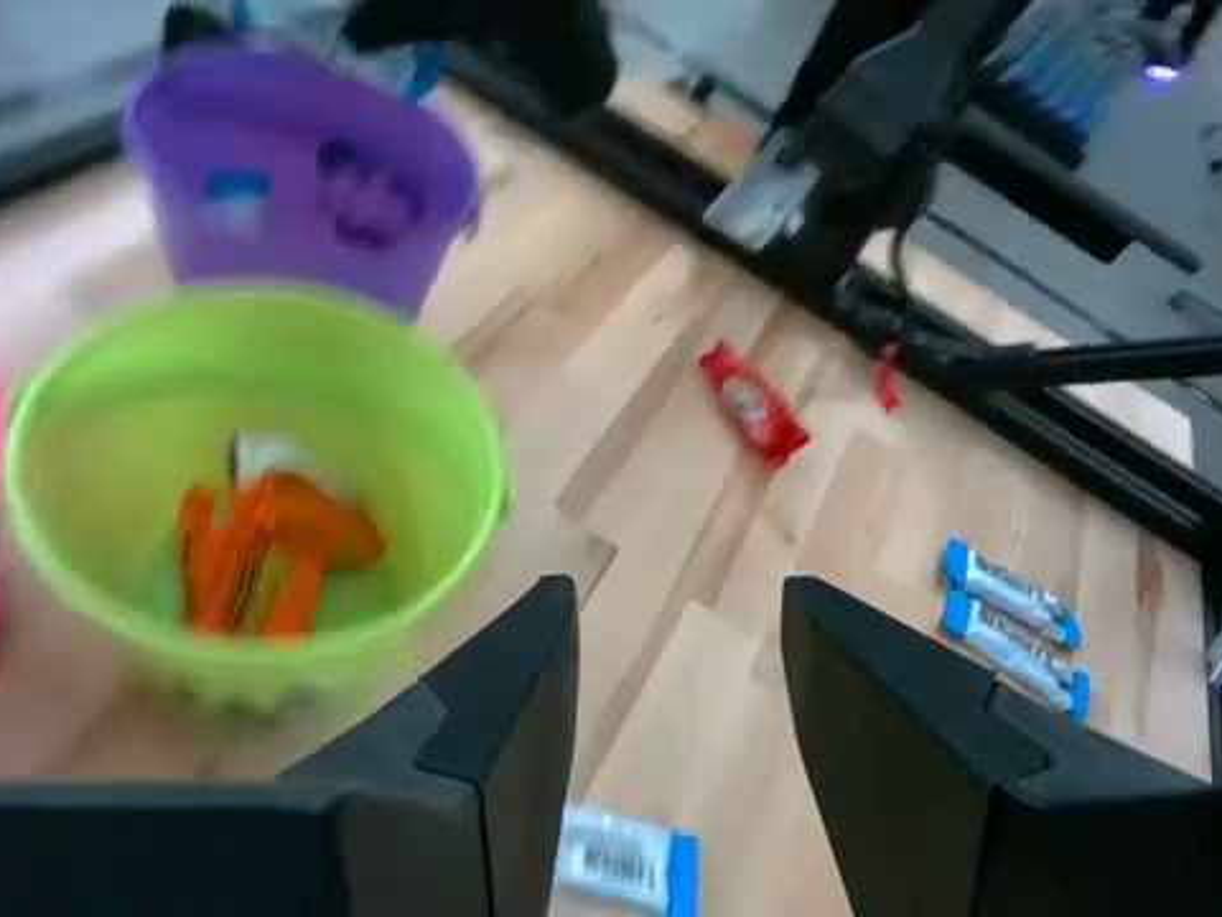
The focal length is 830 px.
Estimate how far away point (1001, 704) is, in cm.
7.0
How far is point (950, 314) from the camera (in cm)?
66.2
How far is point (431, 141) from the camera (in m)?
0.410
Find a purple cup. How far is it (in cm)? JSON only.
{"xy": [240, 110], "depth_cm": 39.6}
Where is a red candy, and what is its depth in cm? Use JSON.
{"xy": [757, 406], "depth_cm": 50.7}
